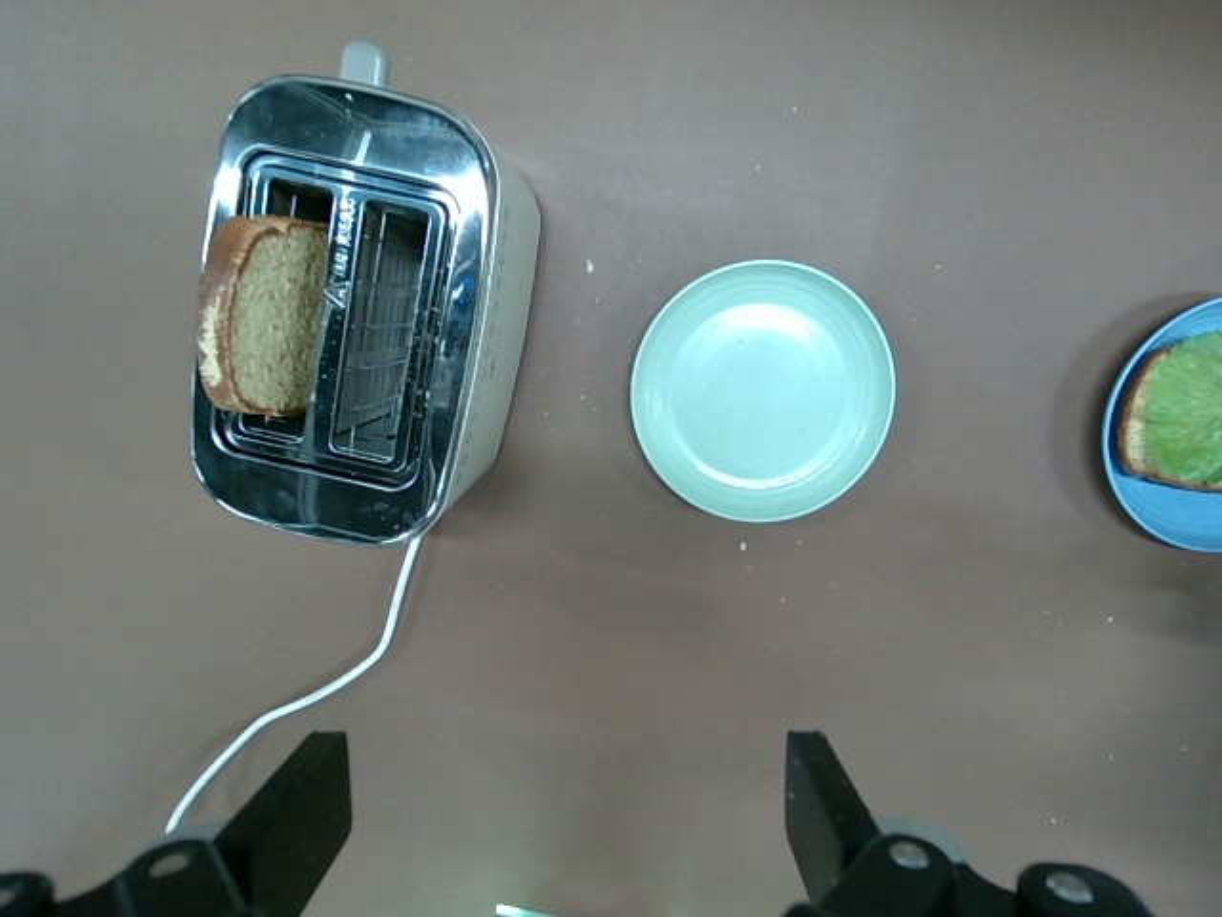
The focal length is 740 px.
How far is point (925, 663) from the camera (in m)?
0.623
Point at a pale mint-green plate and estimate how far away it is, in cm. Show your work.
Location: (766, 367)
Endpoints: (631, 390), (894, 390)
Size in pixels = 894 − 631 = 263 px
Physical size ≈ 19.8 cm
Distance from the camera = focal length × physical size ÷ size in pixels = 740 × 19.8 ÷ 263 = 55.7 cm
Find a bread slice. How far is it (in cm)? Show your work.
Location: (264, 268)
Endpoints: (246, 410), (271, 217)
Size in pixels = √((271 − 246)² + (410 − 217)²) = 195 px
Physical size ≈ 10.0 cm
Distance from the camera = focal length × physical size ÷ size in pixels = 740 × 10.0 ÷ 195 = 37.9 cm
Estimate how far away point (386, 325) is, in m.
0.438
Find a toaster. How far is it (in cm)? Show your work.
Location: (430, 218)
Endpoints: (322, 536), (396, 94)
Size in pixels = √((396 − 322)² + (536 − 94)²) = 448 px
Physical size ≈ 24.1 cm
Distance from the camera = focal length × physical size ÷ size in pixels = 740 × 24.1 ÷ 448 = 39.8 cm
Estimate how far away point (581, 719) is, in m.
0.644
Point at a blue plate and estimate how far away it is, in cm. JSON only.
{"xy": [1180, 516], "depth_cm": 57.8}
